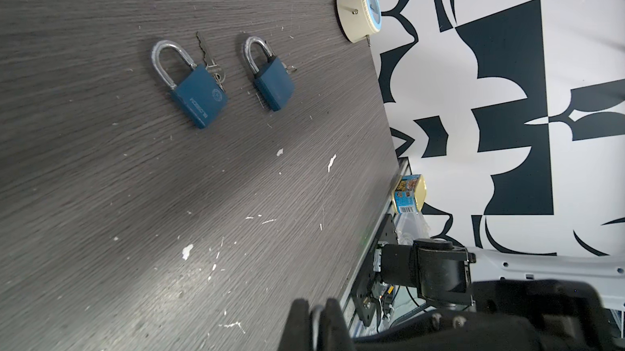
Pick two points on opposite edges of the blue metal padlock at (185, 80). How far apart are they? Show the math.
True size ≈ 3.6 cm
Edge pixels: (170, 95), (203, 65)
Apparent size = sqrt((203 - 170)^2 + (95 - 65)^2) = 45 px
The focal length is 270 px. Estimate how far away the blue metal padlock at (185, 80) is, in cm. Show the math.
Distance from the camera = focal length * true size / apparent size = 270 * 3.6 / 45 = 21.6 cm
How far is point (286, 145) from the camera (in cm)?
31.5
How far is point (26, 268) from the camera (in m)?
0.137
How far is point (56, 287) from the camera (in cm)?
14.5
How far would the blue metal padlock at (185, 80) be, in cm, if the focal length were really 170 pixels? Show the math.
Distance from the camera = focal length * true size / apparent size = 170 * 3.6 / 45 = 13.6 cm
